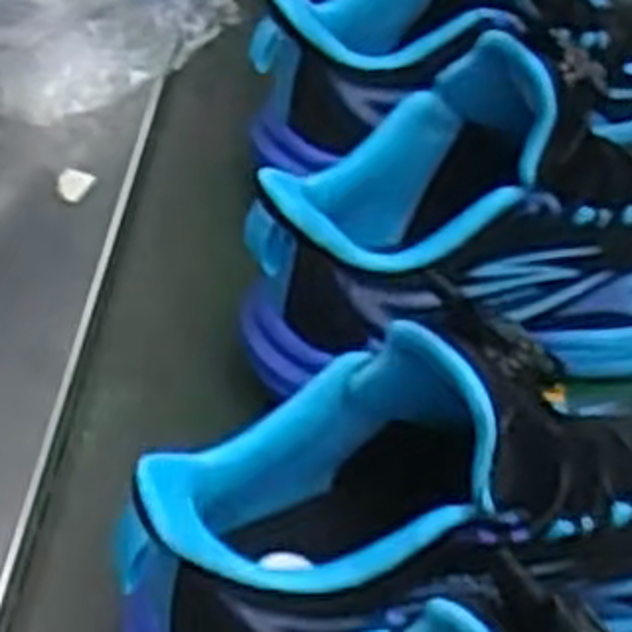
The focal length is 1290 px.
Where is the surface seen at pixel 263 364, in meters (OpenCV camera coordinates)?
(-0.021, 0.019, 0.524)

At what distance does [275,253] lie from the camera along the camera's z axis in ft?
1.58

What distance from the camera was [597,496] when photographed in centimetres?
41.2

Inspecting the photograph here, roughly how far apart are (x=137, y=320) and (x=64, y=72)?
14.5 cm

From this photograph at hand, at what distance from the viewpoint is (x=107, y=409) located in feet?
1.75

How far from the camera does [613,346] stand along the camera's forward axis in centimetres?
54.2

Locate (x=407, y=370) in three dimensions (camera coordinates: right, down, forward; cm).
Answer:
(2.8, 1.6, 40.5)

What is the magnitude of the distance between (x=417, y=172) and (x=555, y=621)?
0.25 m

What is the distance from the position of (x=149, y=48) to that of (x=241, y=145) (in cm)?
9.2

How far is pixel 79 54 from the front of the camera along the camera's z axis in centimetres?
65.7

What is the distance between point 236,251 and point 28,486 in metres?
0.17

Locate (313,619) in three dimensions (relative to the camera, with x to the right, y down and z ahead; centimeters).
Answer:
(-0.2, 8.6, 38.6)

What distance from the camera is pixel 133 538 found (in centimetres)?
37.3

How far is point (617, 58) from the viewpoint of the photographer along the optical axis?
0.63m

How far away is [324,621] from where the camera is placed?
0.39m

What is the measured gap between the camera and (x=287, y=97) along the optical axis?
22.71 inches

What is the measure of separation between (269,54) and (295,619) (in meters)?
0.26
